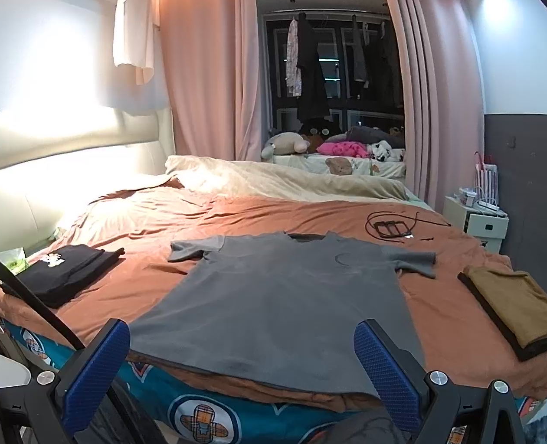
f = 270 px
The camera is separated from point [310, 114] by 2265 millimetres.
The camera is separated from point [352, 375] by 367 millimetres.
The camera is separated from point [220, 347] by 424 millimetres.
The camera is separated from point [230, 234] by 1035 millimetres.
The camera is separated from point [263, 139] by 2066 millimetres.
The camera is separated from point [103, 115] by 1345 millimetres.
